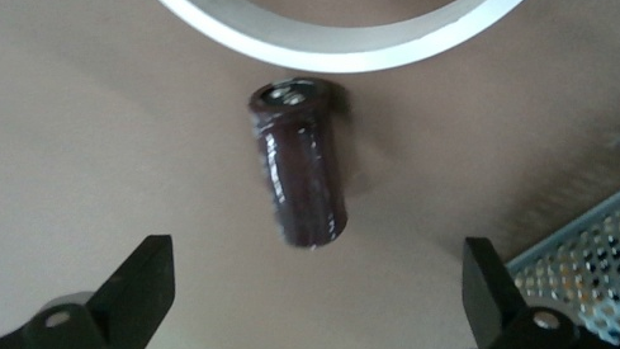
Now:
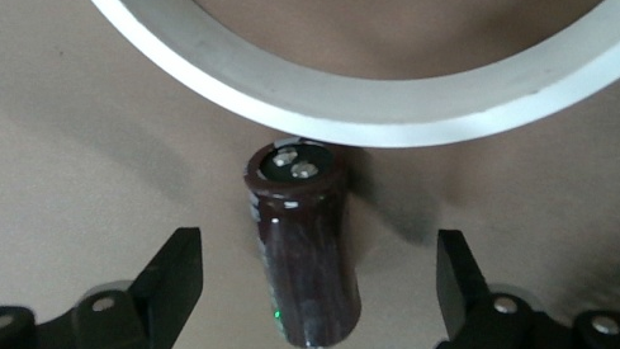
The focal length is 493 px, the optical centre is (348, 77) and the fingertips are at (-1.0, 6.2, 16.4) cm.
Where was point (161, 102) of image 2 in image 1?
[185, 53]
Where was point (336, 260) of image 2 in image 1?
[322, 171]
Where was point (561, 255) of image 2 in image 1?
[507, 171]
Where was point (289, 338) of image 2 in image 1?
[287, 238]
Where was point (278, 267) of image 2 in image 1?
[276, 177]
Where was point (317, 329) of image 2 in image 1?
[309, 230]
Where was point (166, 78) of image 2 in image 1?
[188, 29]
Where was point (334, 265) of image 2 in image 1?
[321, 177]
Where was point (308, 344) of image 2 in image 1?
[303, 243]
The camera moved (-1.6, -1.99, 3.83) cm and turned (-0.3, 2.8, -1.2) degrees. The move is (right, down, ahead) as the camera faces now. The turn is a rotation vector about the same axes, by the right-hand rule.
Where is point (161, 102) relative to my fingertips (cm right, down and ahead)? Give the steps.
Same point in image 1: (185, 53)
Lens distortion: small
Without the rotation = (185, 53) rotated by (0.3, -2.8, 1.2) degrees = (158, 46)
Shift in y = 46 - 102 = -56 px
Pixels from centre = 46 - 77 = -31 px
Depth = (focal length * move down - pixels from centre * move ahead) / shift = (493 * (-1.99) - (-31) * 3.83) / (-56) = (-981.07 - (-118.73)) / (-56) = -862.34 / (-56) = 15.4 cm
Right of the camera = (x - centre x) * depth / focal length = (161 - 348) * 15.4 / 493 = -5.8 cm
Down from the camera = (y - centre y) * depth / focal length = (102 - 77) * 15.4 / 493 = 0.8 cm
From the fingertips = (right, down, depth) - fingertips = (-5.8, 0.8, 15.4) - (-1.0, 6.2, 16.4) = (-4.8, -5.4, -1.0) cm
Between the fingers? no
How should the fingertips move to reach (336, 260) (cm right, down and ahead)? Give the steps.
Same point in image 1: (322, 171)
Lens distortion: small
Without the rotation = (322, 171) rotated by (0.3, -2.8, 1.2) degrees = (296, 168)
Shift in y = 168 - 260 = -92 px
Pixels from centre = 168 - 77 = 91 px
Depth = (focal length * move down - pixels from centre * move ahead) / shift = (493 * (-1.99) - 91 * 3.83) / (-92) = (-981.07 - 348.53) / (-92) = -1329.6 / (-92) = 14.5 cm
Right of the camera = (x - centre x) * depth / focal length = (336 - 348) * 14.5 / 493 = -0.4 cm
Down from the camera = (y - centre y) * depth / focal length = (260 - 77) * 14.5 / 493 = 5.4 cm
From the fingertips = (right, down, depth) - fingertips = (-0.4, 5.4, 14.5) - (-1.0, 6.2, 16.4) = (0.6, -0.8, -1.9) cm
Between the fingers? yes
